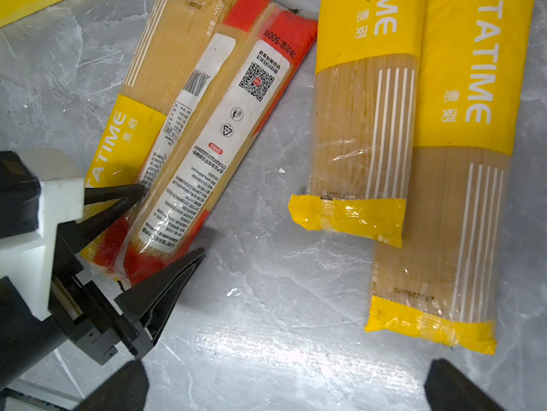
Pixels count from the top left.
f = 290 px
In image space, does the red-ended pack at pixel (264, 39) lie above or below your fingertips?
In the photo, the red-ended pack at pixel (264, 39) is above the fingertips.
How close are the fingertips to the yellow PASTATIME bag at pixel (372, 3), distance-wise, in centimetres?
I'd put it at 23.9 cm.
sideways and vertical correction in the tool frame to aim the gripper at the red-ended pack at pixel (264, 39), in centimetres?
Move the gripper 1.4 cm left and 10.0 cm up.
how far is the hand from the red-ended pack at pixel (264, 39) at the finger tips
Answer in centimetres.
24.3 cm, roughly.
